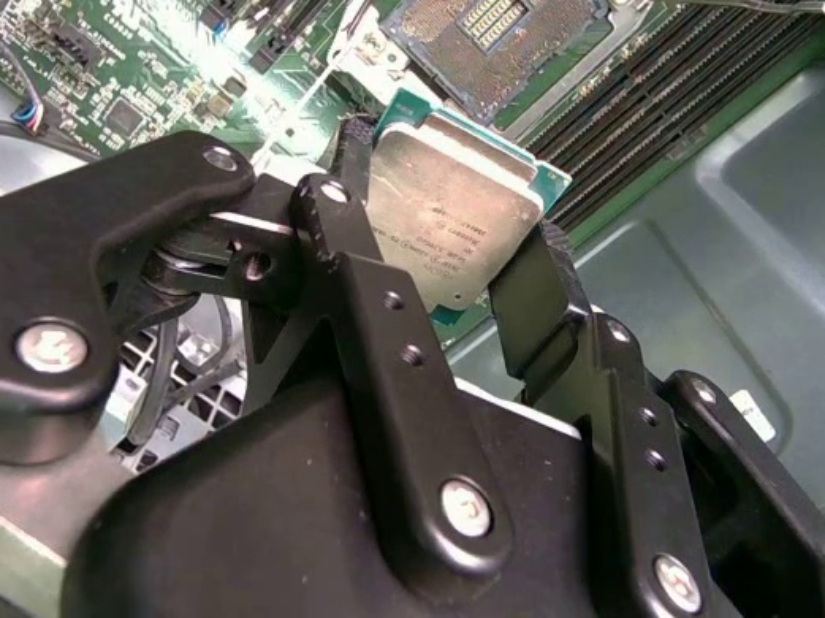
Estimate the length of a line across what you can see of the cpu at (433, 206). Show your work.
Actual size ~ 4.0 cm
Opposite edges: (371, 169), (512, 254)
Apparent size = sqrt((512 - 371)**2 + (254 - 169)**2) = 165 px
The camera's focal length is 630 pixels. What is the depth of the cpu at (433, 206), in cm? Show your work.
Depth = focal length * actual size / apparent size = 630 * 4.0 / 165 = 15.3 cm
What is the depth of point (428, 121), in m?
0.143
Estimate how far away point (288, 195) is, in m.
0.122
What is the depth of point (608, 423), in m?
0.093
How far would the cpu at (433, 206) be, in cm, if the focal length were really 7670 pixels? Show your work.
Depth = focal length * actual size / apparent size = 7670 * 4.0 / 165 = 185.9 cm
